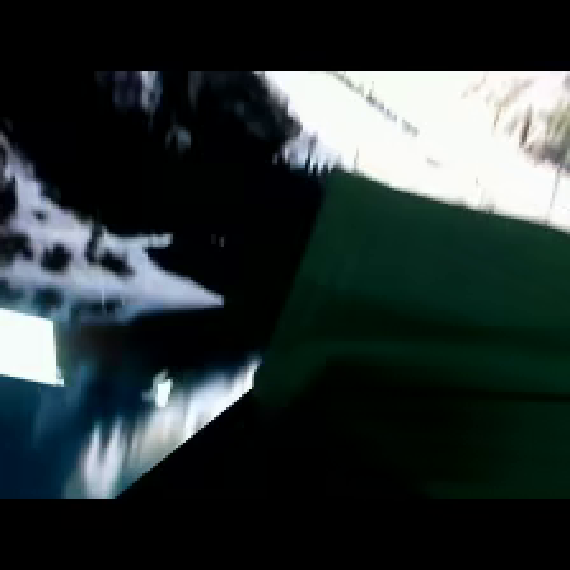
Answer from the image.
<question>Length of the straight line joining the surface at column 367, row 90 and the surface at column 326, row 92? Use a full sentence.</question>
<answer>The real-world distance between the surface at column 367, row 90 and the surface at column 326, row 92 is approximately 1.7cm.</answer>
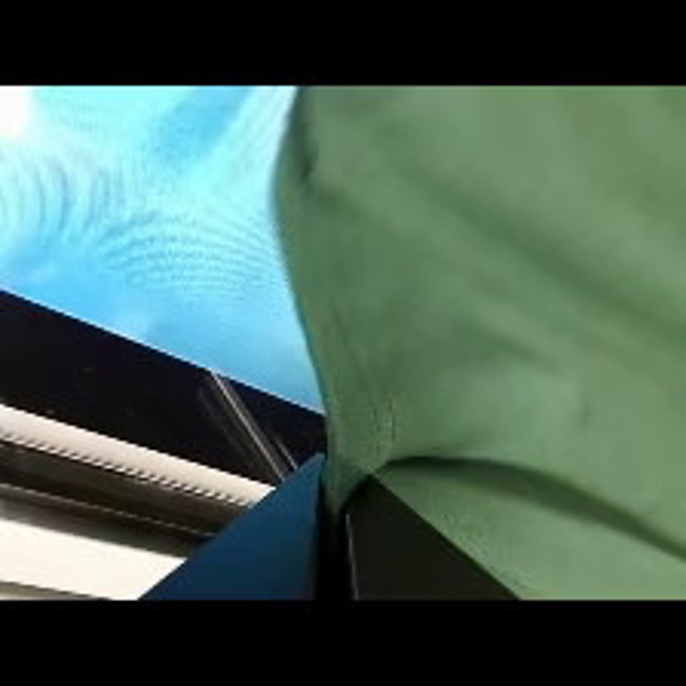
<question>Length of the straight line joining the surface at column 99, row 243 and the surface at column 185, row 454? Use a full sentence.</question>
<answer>The real-world distance between the surface at column 99, row 243 and the surface at column 185, row 454 is approximately 8.8cm.</answer>
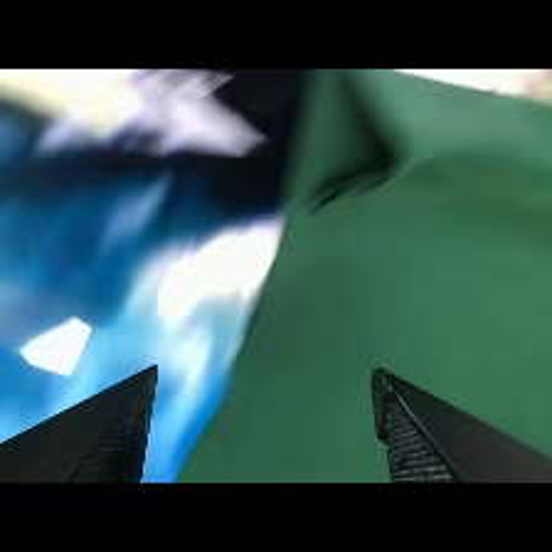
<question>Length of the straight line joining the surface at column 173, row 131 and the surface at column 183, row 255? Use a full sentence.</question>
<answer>The real-world distance between the surface at column 173, row 131 and the surface at column 183, row 255 is approximately 6.3cm.</answer>
